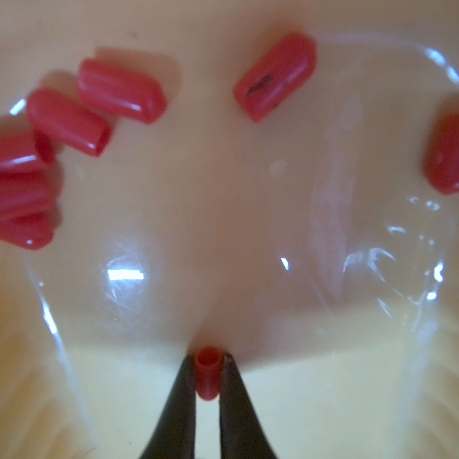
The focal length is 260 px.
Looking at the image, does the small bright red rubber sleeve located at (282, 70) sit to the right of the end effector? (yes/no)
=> yes
